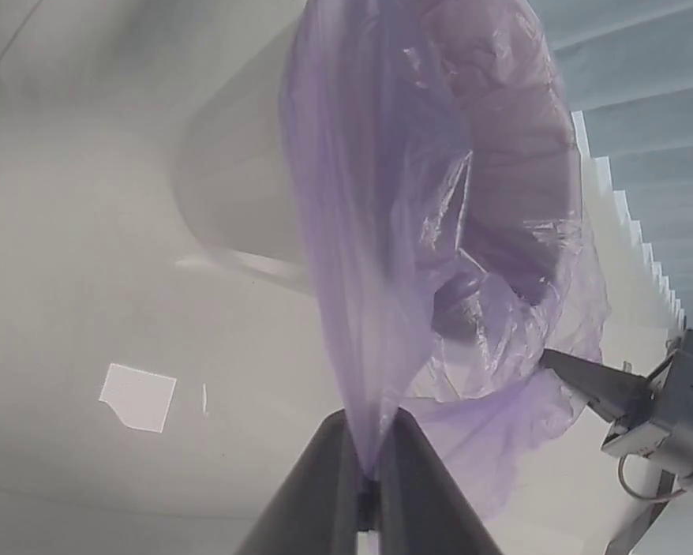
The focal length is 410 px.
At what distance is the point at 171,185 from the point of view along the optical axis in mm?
321

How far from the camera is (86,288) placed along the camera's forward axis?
0.284 meters

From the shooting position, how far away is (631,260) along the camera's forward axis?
3.758ft

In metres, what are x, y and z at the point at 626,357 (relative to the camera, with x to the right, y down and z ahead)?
(0.890, 0.288, 1.164)

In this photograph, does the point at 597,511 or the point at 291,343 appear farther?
the point at 597,511

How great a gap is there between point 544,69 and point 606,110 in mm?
724

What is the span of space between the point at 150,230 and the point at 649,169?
1.084m

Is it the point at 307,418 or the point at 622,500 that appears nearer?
the point at 307,418

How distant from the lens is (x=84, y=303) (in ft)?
0.930

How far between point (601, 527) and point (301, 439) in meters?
1.362

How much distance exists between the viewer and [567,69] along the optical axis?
64.7 cm

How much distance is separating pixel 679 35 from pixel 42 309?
0.905m

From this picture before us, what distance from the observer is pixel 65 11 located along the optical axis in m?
0.242

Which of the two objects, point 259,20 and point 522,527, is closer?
point 259,20

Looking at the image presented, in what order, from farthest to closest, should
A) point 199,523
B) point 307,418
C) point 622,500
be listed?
1. point 622,500
2. point 307,418
3. point 199,523

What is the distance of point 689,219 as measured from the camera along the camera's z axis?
0.978 meters

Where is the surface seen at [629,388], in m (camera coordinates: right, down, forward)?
(0.181, 0.078, 0.233)

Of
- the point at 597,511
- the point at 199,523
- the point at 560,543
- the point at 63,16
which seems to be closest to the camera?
the point at 63,16

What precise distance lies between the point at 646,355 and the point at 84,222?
1.776 meters

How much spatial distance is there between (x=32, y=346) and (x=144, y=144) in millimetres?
179

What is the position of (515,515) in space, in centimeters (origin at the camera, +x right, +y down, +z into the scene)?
(32.5, 48.1, 73.5)

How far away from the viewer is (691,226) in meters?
1.002

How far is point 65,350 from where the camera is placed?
276 mm
